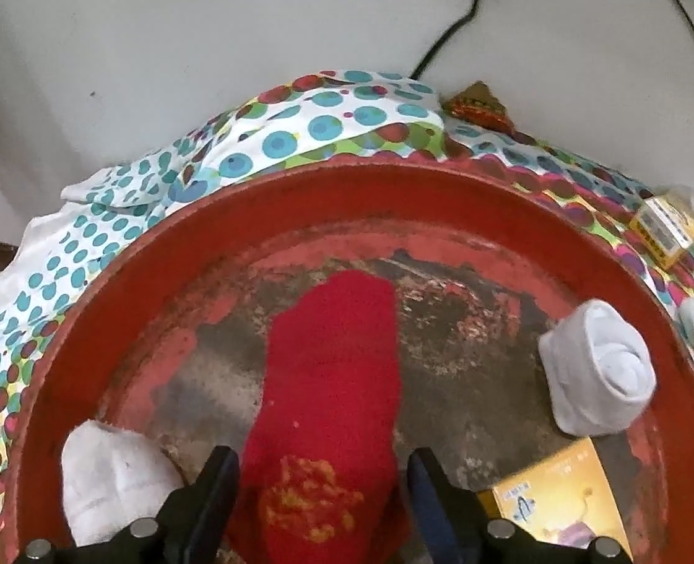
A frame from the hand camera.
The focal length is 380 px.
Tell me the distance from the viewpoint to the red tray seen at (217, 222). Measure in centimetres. Roughly 18.3 centimetres from the viewpoint.
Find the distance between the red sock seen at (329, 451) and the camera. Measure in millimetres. I'd say 93 millimetres.
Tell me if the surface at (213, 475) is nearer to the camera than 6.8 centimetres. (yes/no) No.
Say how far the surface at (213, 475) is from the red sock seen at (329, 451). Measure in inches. 1.3 inches or so.
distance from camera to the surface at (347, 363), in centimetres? The surface at (347, 363) sits about 10.5 centimetres away.
